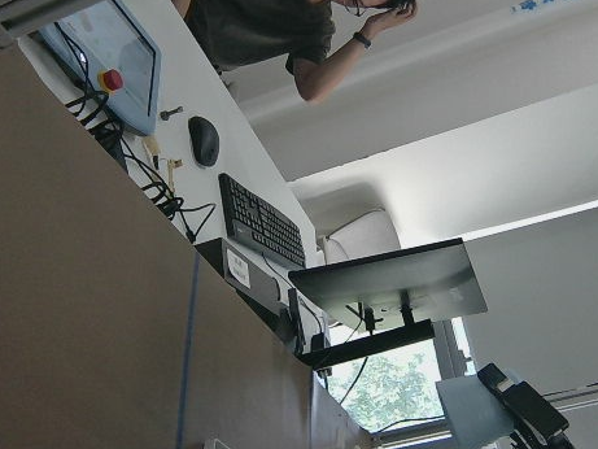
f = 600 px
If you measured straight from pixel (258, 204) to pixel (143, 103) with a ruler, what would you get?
The direct distance between pixel (258, 204) and pixel (143, 103) works out to 0.47 m.

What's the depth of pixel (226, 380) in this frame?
The distance from the camera to pixel (226, 380) comes out to 0.82 m.

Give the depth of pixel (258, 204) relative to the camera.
Measured from the camera, pixel (258, 204) is 1.41 m away.

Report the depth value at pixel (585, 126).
Along the camera's viewing axis, pixel (585, 126) is 2.35 m out.

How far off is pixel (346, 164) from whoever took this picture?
Pixel (346, 164) is at a depth of 2.45 m.

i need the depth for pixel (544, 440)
The estimated depth of pixel (544, 440) from the camera is 0.55 m.

